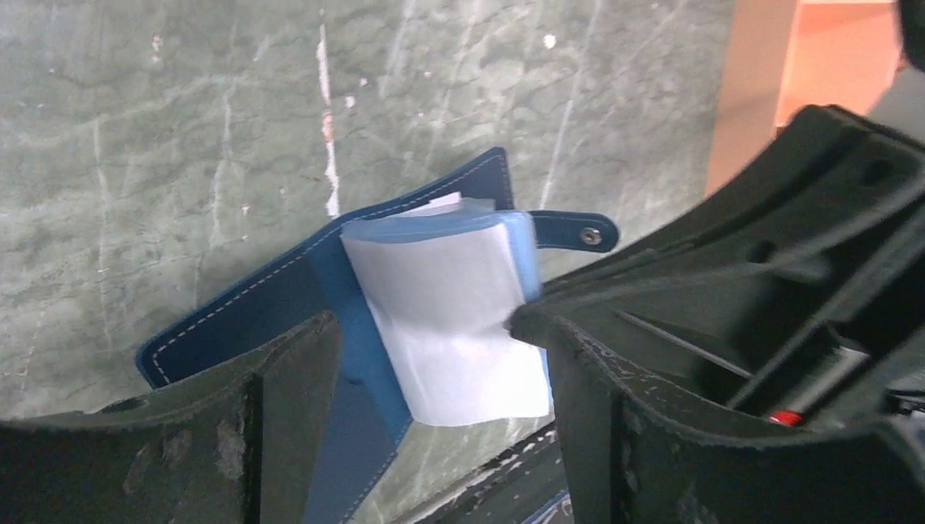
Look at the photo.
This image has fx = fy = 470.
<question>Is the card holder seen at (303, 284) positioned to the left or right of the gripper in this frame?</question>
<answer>Left.</answer>
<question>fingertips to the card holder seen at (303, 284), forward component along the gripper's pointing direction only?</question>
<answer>Approximately 2.0cm.</answer>
